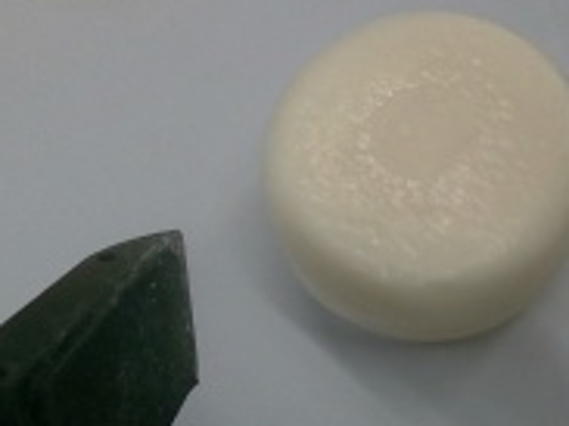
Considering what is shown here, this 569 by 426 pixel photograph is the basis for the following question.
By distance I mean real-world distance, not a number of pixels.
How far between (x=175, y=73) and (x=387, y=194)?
0.087 m

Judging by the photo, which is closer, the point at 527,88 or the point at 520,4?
the point at 527,88

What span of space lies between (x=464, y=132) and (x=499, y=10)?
2.57 inches

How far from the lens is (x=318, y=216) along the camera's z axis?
12.2 cm

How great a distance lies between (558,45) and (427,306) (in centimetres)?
8.6

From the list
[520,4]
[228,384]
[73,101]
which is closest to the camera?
[228,384]

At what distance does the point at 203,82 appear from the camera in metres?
0.183

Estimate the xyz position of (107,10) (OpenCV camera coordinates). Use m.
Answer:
(-0.047, -0.056, 0.202)

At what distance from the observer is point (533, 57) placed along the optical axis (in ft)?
0.407

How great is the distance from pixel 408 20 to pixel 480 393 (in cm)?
7.7

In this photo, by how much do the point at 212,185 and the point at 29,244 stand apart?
45 mm

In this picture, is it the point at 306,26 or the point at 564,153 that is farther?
the point at 306,26

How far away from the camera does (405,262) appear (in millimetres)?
115

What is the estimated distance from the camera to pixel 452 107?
0.406 ft

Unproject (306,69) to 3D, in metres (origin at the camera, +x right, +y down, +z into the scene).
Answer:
(0.005, -0.028, 0.136)

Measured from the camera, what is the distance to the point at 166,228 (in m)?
0.168

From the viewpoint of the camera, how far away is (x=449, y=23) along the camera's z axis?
0.131 m

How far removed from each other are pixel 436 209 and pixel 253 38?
8.9 centimetres

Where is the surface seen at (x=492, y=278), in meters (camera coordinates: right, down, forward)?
(0.036, 0.011, 0.113)

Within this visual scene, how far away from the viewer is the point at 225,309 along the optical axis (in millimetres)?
155

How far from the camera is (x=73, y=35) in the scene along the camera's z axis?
0.201 m

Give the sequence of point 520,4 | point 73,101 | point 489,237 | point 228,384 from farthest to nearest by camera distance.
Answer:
point 73,101, point 520,4, point 228,384, point 489,237

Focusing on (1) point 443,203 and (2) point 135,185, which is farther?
(2) point 135,185
